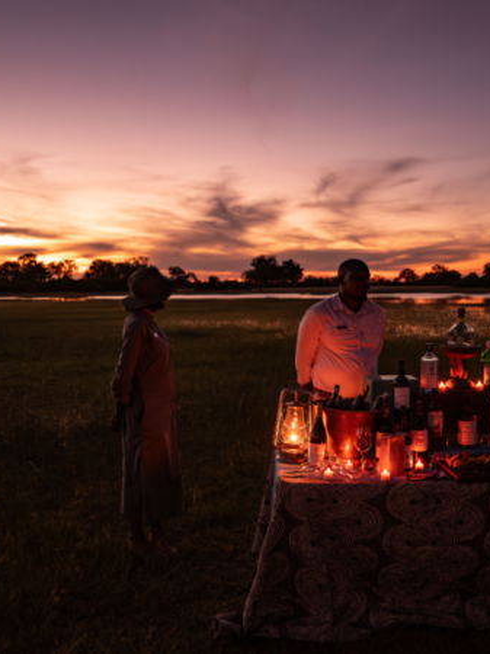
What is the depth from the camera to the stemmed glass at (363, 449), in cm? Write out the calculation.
Edge pixels: (364, 426), (364, 472)
Real size across the view ≈ 34.6 cm
Size in pixels = 472 − 426 = 46 px
Focal length ≈ 530 px
Depth = focal length × real size ÷ size in pixels = 530 × 34.6 ÷ 46 = 398.7 cm
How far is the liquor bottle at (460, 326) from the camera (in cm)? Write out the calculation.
Edge pixels: (460, 307), (460, 345)
Real size across the view ≈ 34.3 cm
Size in pixels = 345 − 307 = 38 px
Depth = focal length × real size ÷ size in pixels = 530 × 34.3 ÷ 38 = 478.4 cm
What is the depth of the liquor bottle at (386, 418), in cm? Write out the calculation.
Edge pixels: (387, 393), (385, 432)
Real size across the view ≈ 30.5 cm
Size in pixels = √((387 − 385)² + (432 − 393)²) = 39 px
Depth = focal length × real size ÷ size in pixels = 530 × 30.5 ÷ 39 = 414.5 cm
